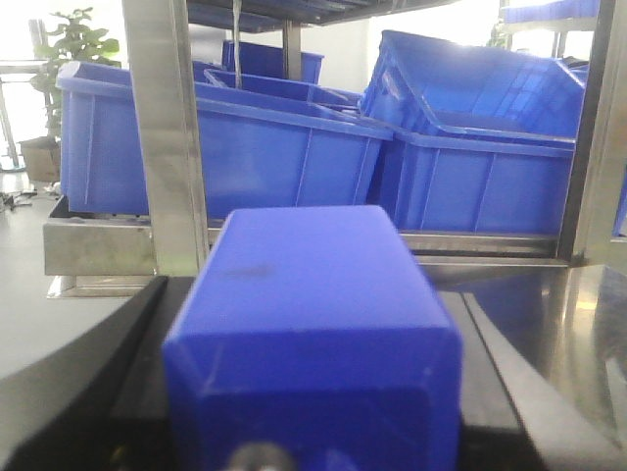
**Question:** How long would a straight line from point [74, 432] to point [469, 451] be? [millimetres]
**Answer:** 55 millimetres

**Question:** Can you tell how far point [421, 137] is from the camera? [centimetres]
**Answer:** 71.1 centimetres

